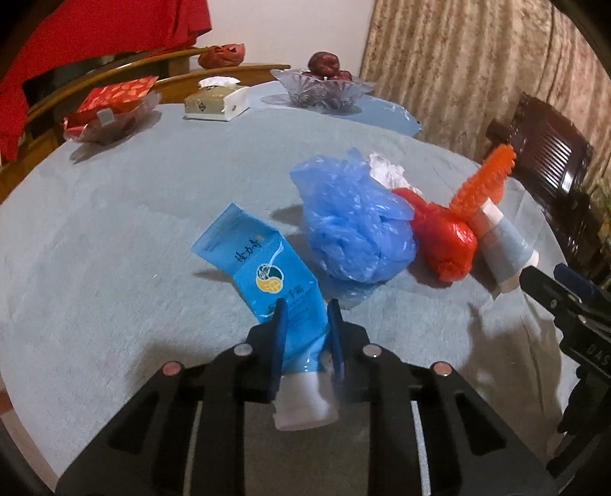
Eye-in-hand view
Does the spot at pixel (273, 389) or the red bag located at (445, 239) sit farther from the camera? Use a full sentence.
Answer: Of the two, the spot at pixel (273, 389) and the red bag located at (445, 239), the farther is the red bag located at (445, 239).
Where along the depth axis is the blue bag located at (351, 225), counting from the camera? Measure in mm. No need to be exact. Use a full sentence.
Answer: From where the picture was taken, the blue bag located at (351, 225) is about 128 mm away.
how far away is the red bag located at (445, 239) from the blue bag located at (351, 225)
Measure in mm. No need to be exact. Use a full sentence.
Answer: The blue bag located at (351, 225) and the red bag located at (445, 239) are 73 mm apart.
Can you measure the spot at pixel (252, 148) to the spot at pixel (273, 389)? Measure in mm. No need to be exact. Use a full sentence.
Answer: From the spot at pixel (252, 148) to the spot at pixel (273, 389) it is 303 mm.
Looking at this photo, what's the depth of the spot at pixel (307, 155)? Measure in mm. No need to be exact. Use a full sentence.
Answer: In this image, the depth of the spot at pixel (307, 155) is roughly 289 mm.
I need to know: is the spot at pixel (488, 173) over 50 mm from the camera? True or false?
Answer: True.
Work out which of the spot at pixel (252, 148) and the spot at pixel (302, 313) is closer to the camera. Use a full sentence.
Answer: Of the spot at pixel (252, 148) and the spot at pixel (302, 313), the camera is closer to the spot at pixel (302, 313).
